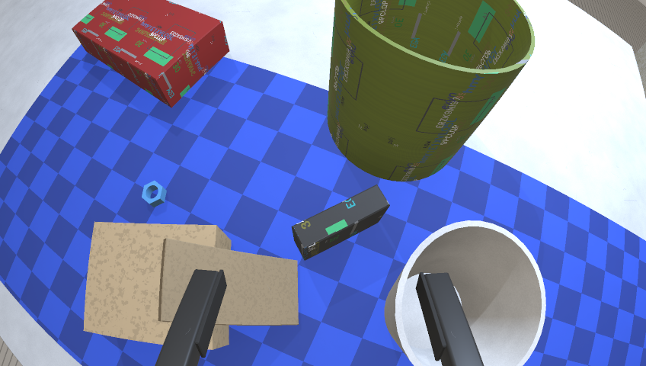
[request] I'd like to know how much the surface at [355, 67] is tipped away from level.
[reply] 90°
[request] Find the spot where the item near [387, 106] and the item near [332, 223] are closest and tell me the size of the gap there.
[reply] 22 mm
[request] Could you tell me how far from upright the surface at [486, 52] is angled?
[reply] 0°
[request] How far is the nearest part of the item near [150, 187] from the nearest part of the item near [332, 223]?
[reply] 101 mm
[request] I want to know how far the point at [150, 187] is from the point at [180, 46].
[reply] 115 mm
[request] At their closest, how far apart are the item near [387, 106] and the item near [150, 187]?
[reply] 132 mm
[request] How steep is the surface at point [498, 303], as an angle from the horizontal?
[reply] 80°
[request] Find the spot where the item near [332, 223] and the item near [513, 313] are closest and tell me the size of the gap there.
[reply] 34 mm
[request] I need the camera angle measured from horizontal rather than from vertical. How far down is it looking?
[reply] 67°
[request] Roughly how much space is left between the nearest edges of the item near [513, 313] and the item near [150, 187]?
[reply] 168 mm
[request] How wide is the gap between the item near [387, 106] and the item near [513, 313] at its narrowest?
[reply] 52 mm
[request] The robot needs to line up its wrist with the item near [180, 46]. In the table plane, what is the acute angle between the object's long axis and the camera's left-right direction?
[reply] 33°
